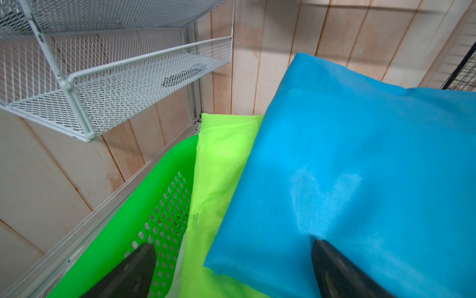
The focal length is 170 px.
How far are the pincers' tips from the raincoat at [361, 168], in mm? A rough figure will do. 89 mm
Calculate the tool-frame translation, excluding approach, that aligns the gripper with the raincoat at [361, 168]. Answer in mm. 79 mm to the right and 32 mm up
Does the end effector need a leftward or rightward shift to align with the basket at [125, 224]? left
